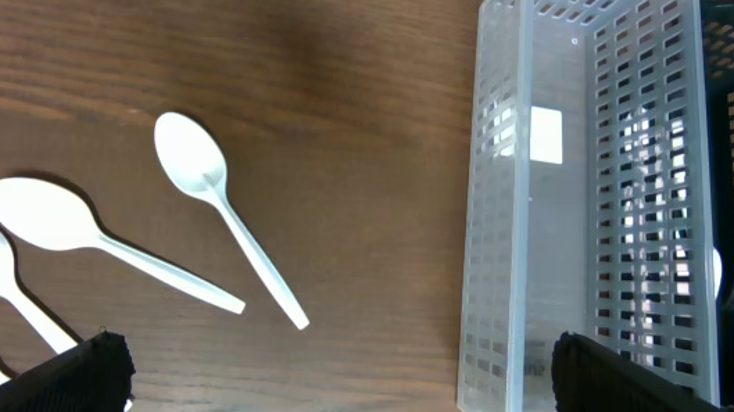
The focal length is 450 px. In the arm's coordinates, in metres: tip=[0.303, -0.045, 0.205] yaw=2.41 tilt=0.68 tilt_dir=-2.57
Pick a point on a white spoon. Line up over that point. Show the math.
White spoon: at (189, 154)
Spot straight below the gripper: (268, 309)
Offset right in the picture ≈ -0.056 m
Offset up in the picture ≈ 0.103 m
Picture right, in the arm's axes = (cos(yaw), sin(yaw)) = (cos(2.41), sin(2.41)) = (-0.744, 0.668)
Picture up, in the arm's axes = (-sin(yaw), cos(yaw)) = (-0.668, -0.744)
Move = offset right * picture right + offset up * picture up = -0.056 * (-0.744, 0.668) + 0.103 * (-0.668, -0.744) = (-0.027, -0.114) m
Goal = tip + move = (0.303, -0.045) + (-0.027, -0.114) = (0.276, -0.159) m
Length of the move = sqrt((-0.027)^2 + (-0.114)^2) = 0.117 m
Lined up already (within 0.02 m)? 0.117 >= 0.02, so no
